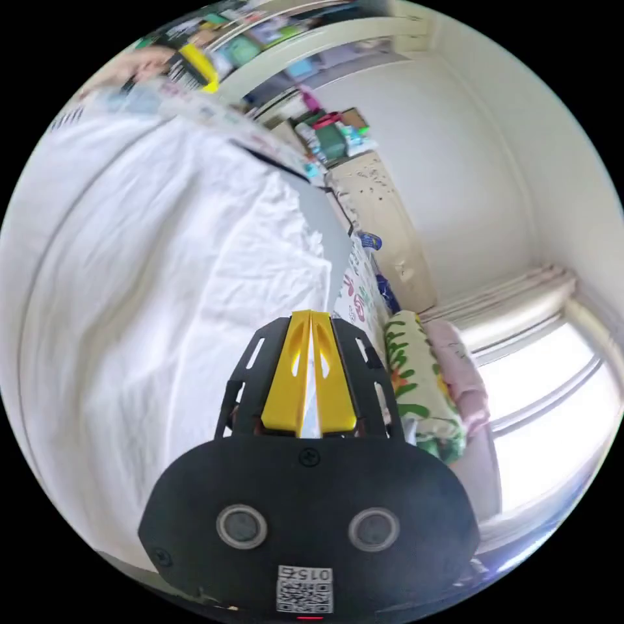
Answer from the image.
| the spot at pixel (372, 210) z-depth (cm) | 204.5 |
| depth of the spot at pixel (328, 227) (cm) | 91.0 |
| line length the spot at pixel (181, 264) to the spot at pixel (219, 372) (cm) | 13.8 |
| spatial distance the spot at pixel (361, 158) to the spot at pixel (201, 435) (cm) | 281.1 |
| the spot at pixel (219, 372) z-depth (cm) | 19.6 |
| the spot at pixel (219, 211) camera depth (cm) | 25.2 |
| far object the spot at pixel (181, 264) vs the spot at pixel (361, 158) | spot at pixel (361, 158) |
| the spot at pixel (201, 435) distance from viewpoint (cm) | 15.0 |
